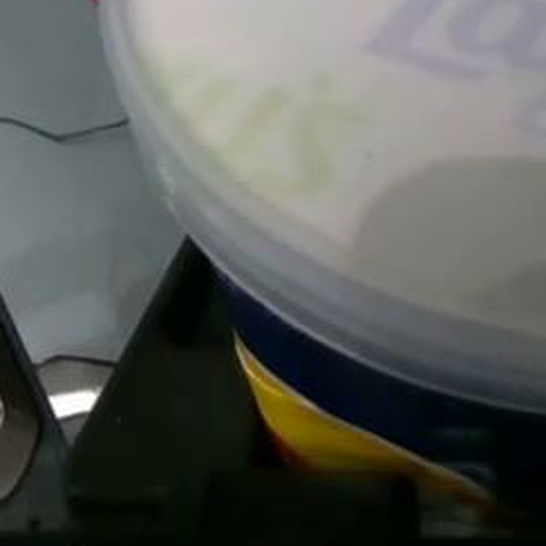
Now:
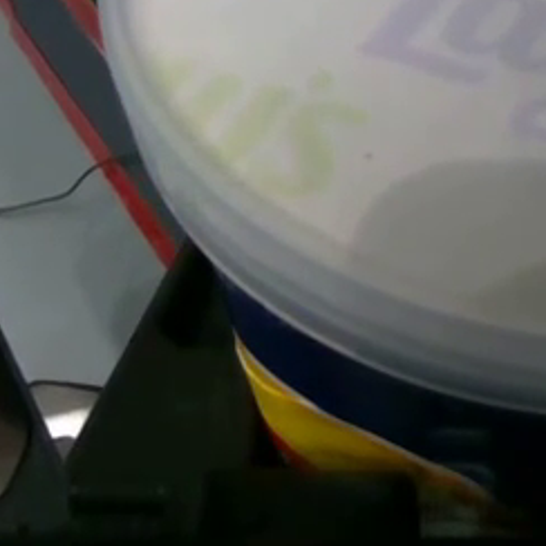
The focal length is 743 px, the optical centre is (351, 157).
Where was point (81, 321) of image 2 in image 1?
[142, 239]
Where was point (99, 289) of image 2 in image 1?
[158, 210]
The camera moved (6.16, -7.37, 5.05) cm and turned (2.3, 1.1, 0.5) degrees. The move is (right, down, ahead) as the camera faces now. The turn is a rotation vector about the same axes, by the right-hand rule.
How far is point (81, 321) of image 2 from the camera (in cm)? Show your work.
In image 1: (142, 239)
Lens distortion: small
With the camera's turn undone = (142, 239) rotated by (-2.3, -1.1, -0.5) degrees = (126, 272)
Parallax in y = 272 - 321 = -49 px
Pixels from centre = 272 - 157 = 115 px
Depth = (focal length · move down - pixels from centre · move ahead) / parallax = (743 · (-7.37) - 115 · 5.05) / (-49) = (-5475.91 - 580.75) / (-49) = -6056.66 / (-49) = 123.6 cm
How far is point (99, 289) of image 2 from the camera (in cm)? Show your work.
In image 1: (158, 210)
Lens distortion: small
With the camera's turn undone = (158, 210) rotated by (-2.3, -1.1, -0.5) degrees = (143, 242)
Parallax in y = 242 - 289 = -47 px
Pixels from centre = 242 - 157 = 85 px
Depth = (focal length · move down - pixels from centre · move ahead) / parallax = (743 · (-7.37) - 85 · 5.05) / (-47) = (-5475.91 - 429.25) / (-47) = -5905.16 / (-47) = 125.6 cm
